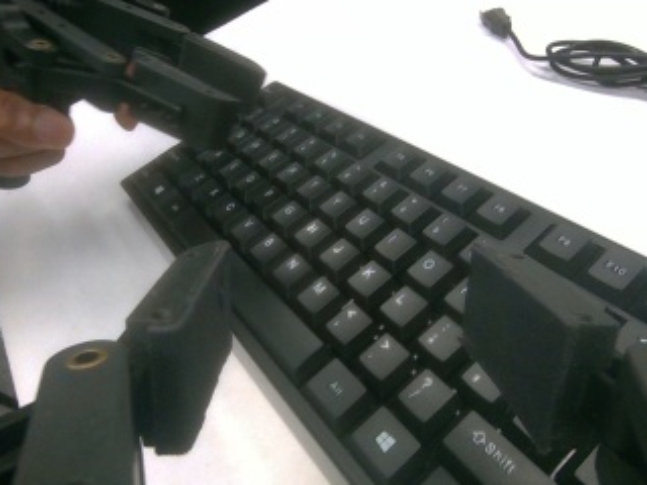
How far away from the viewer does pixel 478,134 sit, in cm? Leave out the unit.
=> 25.4
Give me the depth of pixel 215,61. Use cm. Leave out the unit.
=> 20.4
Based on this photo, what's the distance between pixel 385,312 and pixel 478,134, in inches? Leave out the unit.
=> 5.6
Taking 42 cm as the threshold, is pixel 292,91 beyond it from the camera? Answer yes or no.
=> No
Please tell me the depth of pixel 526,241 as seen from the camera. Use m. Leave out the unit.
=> 0.174
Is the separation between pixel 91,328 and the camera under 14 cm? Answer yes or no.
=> No
